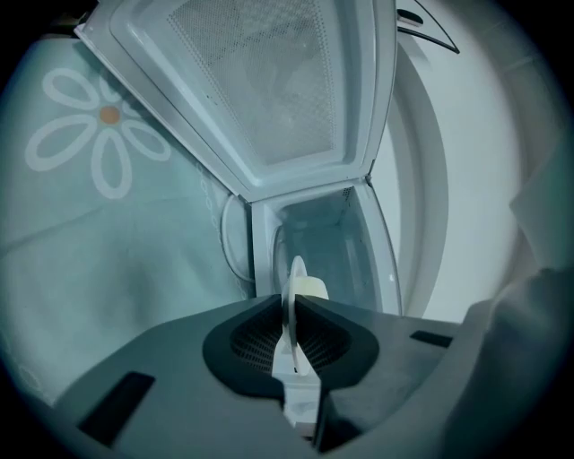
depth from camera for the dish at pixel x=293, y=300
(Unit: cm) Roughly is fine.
Around 10 cm
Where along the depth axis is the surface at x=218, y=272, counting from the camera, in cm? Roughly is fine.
Around 18 cm
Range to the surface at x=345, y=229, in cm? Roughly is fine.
Around 42 cm
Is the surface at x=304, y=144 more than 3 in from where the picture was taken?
Yes
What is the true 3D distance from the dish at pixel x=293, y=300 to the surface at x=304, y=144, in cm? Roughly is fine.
Around 19 cm
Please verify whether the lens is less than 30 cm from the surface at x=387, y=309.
Yes
